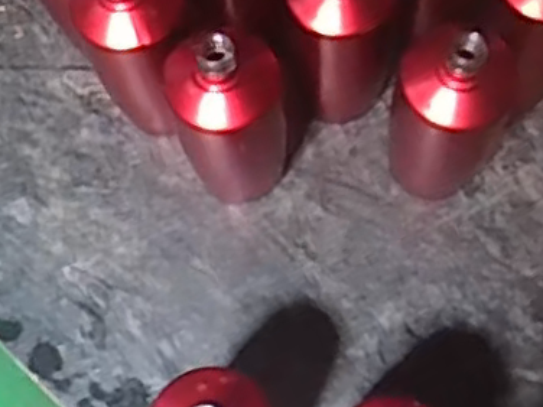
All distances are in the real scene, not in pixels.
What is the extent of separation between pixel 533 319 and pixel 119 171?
0.367 m

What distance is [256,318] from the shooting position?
2.405 ft

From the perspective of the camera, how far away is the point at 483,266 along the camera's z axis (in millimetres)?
737

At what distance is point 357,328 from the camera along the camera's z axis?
72.7 cm

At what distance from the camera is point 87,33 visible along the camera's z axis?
0.641m

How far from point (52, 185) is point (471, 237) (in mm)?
355

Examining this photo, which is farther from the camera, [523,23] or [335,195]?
[335,195]

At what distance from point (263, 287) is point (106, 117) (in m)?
0.206

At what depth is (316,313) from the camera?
0.731m

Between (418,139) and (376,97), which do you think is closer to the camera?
(418,139)

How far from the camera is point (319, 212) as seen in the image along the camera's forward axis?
0.760 m

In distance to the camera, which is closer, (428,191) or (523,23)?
(523,23)

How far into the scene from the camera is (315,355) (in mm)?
723

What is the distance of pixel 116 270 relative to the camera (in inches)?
29.52

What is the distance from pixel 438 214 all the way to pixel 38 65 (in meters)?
0.374

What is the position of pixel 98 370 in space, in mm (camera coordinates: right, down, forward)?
(-137, 133, 723)

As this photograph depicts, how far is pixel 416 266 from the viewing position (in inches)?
29.05

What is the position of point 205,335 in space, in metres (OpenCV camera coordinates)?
(-0.053, 0.107, 0.730)

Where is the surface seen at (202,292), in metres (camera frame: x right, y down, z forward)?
(-0.056, 0.073, 0.741)

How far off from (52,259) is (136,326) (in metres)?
0.093

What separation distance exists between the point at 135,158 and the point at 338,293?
0.211 meters
